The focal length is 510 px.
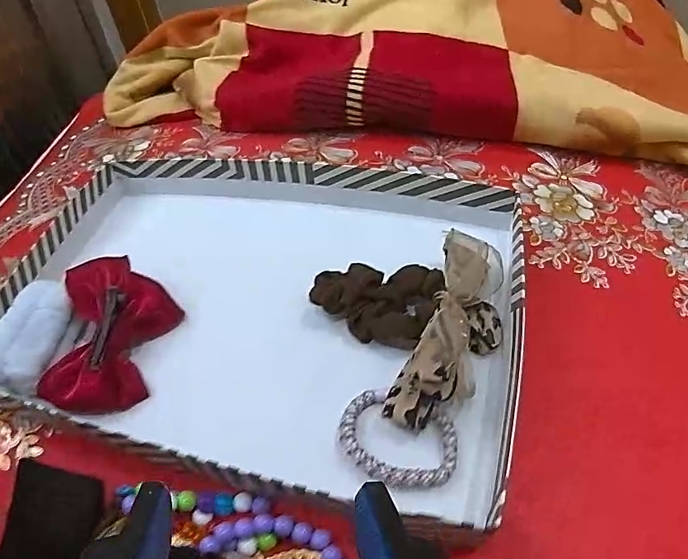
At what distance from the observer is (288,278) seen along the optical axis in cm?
33.1

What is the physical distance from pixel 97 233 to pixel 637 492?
0.422m

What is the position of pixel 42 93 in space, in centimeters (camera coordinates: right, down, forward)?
(-42.3, -29.6, 62.0)

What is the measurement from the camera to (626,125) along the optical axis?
392mm

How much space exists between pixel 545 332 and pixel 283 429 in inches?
6.59

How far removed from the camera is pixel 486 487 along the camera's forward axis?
22.3 centimetres

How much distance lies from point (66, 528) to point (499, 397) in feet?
0.756

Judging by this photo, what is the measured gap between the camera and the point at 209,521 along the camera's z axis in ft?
0.707

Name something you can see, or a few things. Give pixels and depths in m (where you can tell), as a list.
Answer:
- silver coil band (404, 443)
- striped-rim white tray (300, 175): 0.369 m
- leopard tie (438, 373)
- red floral tablecloth (661, 484): 0.222 m
- red bow clip (109, 331): 0.278 m
- brown scrunchie (372, 293): 0.291 m

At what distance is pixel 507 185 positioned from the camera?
0.396 m

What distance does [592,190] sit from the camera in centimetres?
39.0

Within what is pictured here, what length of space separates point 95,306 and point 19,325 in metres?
0.052

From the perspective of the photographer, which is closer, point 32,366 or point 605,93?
point 32,366

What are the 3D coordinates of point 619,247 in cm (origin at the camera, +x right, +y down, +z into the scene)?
(20.8, -3.2, 34.4)

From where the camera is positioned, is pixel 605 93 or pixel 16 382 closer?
pixel 16 382

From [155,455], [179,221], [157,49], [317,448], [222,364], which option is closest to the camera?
[155,455]

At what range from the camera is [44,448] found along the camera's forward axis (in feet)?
0.826

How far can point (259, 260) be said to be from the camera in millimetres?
344
